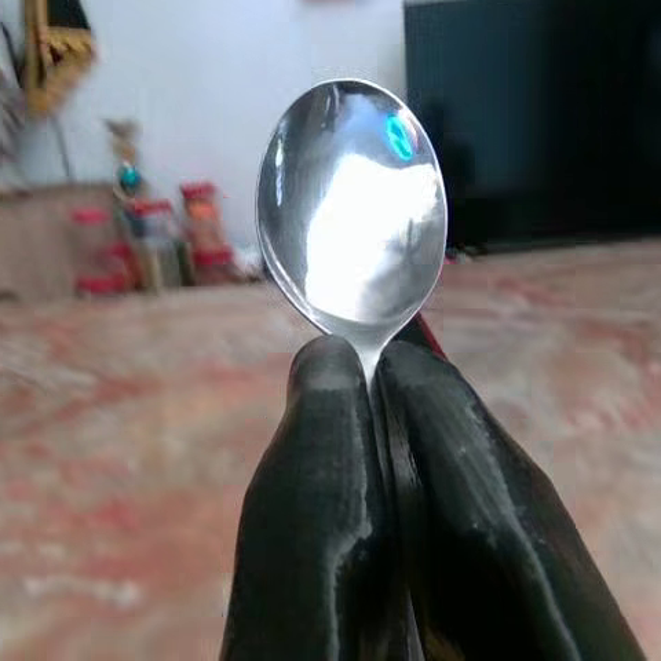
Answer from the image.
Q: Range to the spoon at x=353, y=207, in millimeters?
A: Looks like 117 mm.
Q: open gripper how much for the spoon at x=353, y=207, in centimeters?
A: I'd put it at 4.6 cm.
